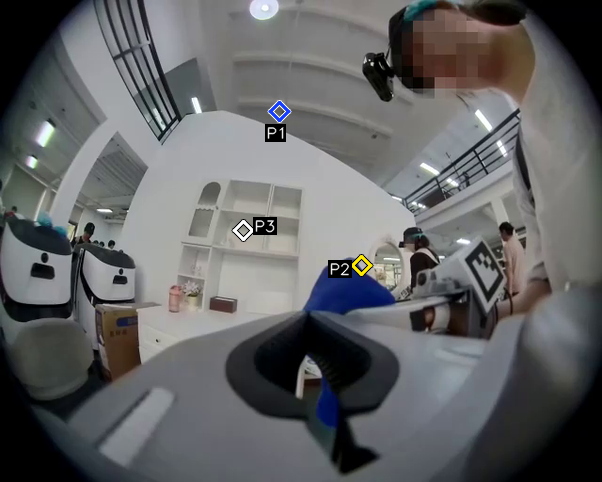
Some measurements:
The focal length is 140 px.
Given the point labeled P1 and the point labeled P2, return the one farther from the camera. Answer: point labeled P1
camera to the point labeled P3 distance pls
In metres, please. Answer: 1.31
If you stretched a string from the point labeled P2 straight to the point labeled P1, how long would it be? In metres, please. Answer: 4.75
